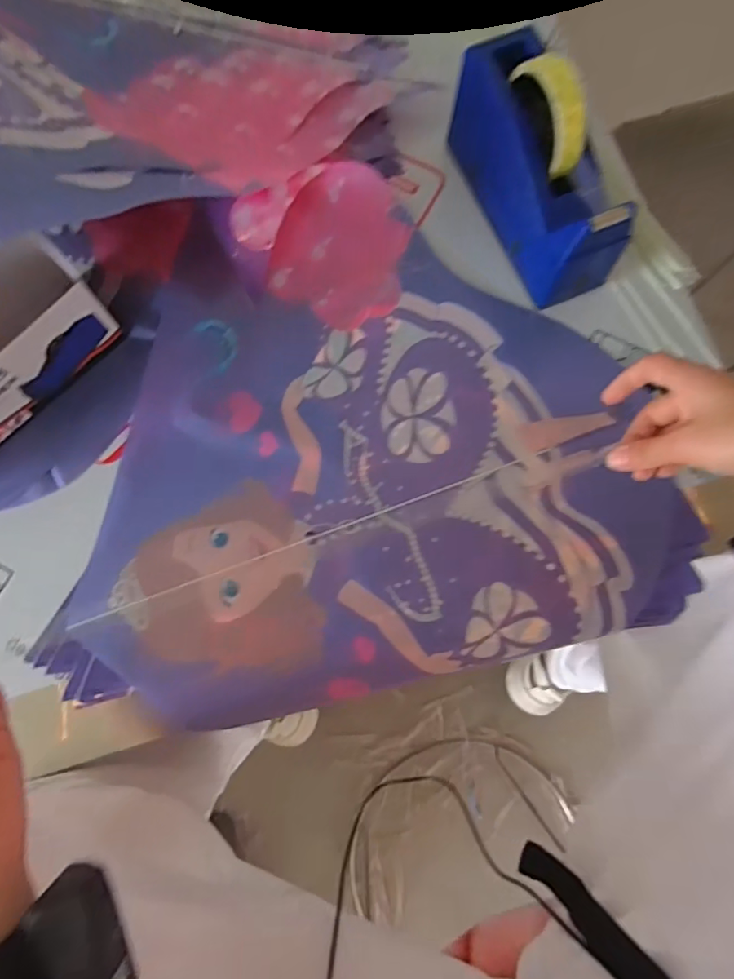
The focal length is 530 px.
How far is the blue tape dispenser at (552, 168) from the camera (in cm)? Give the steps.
Edge pixels: (483, 42), (590, 291)
Actual size ≈ 23.2 cm
Apparent size = √((590 - 483)² + (291 - 42)²) = 271 px
Distance = focal length · actual size / apparent size = 530 · 23.2 / 271 = 45.4 cm
